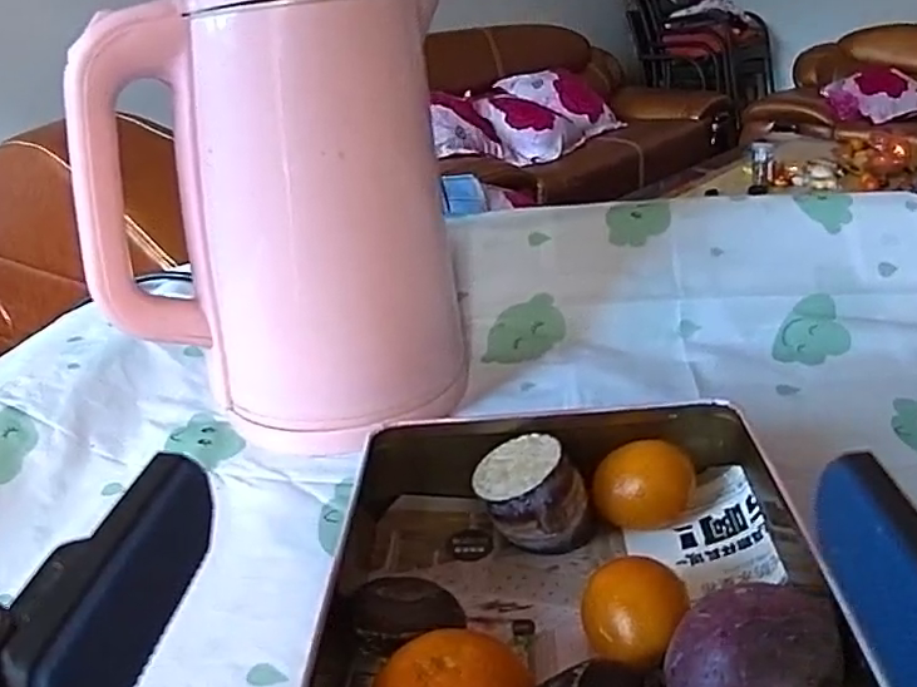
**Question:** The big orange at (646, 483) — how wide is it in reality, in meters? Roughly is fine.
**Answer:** about 0.04 m

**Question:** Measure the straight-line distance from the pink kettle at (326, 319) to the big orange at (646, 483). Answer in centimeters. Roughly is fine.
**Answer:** about 17 cm

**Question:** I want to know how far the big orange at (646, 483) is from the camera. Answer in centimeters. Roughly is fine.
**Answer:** about 28 cm

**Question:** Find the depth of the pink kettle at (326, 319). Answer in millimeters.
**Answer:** about 354 mm

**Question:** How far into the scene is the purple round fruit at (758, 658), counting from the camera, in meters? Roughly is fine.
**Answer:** about 0.17 m

